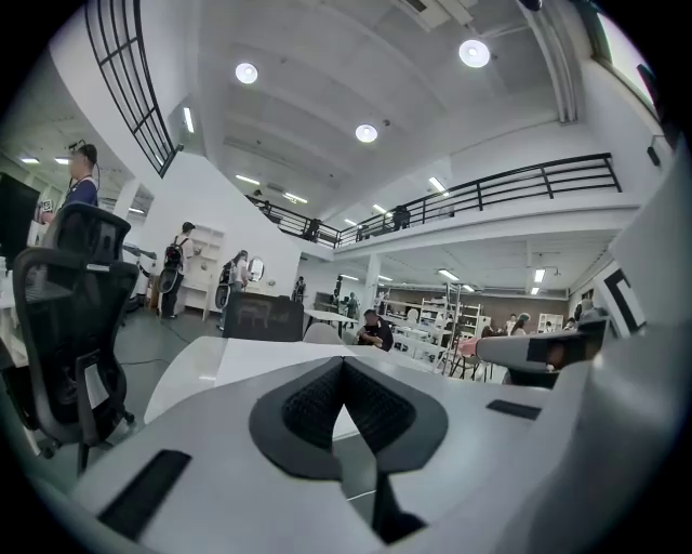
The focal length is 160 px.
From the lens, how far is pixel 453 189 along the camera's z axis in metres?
2.41

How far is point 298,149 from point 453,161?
4.12m

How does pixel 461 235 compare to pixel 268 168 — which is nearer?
pixel 461 235

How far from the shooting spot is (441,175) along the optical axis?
348.0cm

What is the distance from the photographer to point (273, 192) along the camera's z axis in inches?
204.55

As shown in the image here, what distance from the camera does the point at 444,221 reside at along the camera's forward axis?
7.340 ft

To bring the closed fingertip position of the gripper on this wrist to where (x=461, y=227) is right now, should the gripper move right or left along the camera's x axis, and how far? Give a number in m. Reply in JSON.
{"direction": "right", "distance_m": 1.740}

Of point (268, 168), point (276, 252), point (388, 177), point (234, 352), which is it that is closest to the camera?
point (234, 352)

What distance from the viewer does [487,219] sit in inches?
65.81

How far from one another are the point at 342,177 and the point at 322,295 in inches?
160.89

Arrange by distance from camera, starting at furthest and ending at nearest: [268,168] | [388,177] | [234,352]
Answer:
1. [268,168]
2. [388,177]
3. [234,352]

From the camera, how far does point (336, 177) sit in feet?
16.44

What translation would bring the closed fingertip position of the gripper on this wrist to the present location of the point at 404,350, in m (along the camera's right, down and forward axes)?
(1.508, 1.715, 3.600)

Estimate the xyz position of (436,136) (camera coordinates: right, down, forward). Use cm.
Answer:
(201.0, -308.5, 258.9)

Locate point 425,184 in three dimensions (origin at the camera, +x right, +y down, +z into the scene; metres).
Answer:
(2.293, -2.647, 3.924)

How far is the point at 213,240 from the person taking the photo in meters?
2.58

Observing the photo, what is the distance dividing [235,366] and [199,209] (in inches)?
136.53

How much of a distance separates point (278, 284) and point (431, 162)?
4.39 meters

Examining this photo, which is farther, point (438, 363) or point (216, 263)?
point (216, 263)

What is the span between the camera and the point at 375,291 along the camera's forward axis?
3679mm

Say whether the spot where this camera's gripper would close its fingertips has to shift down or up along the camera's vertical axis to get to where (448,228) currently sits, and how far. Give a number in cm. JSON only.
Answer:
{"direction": "up", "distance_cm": 83.0}

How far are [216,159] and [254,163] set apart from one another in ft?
4.19

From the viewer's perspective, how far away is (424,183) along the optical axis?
153.48 inches

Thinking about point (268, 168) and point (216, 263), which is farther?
point (268, 168)

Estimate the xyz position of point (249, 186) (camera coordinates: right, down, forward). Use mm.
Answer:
(-3311, -3238, 4817)

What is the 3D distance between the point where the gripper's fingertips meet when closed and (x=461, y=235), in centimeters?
270.0

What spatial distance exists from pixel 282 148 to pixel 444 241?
5.08m
